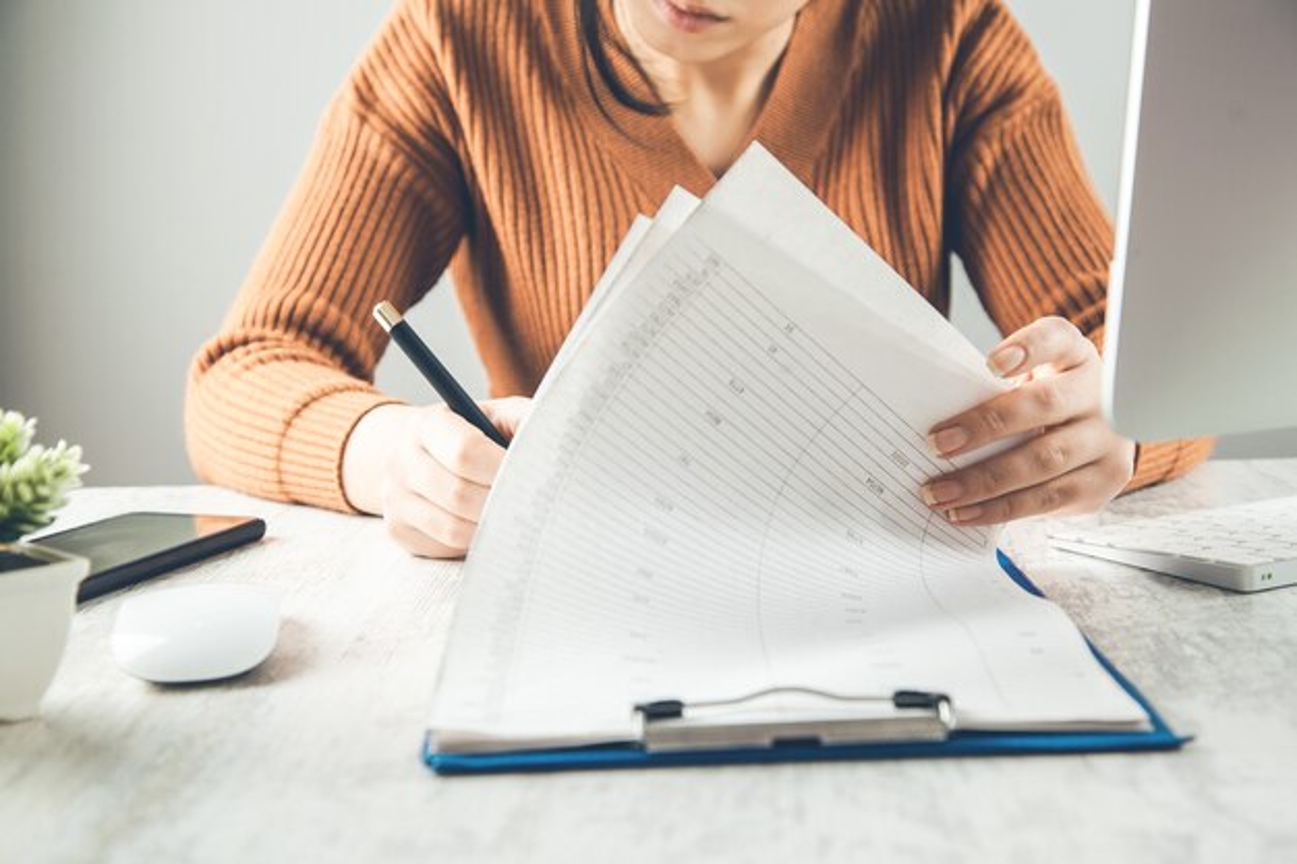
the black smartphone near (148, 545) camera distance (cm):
77.4
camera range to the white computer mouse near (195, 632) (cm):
63.1
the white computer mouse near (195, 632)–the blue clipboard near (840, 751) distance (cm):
22.2
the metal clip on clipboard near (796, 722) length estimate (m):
0.094
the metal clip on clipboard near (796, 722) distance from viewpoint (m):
0.567
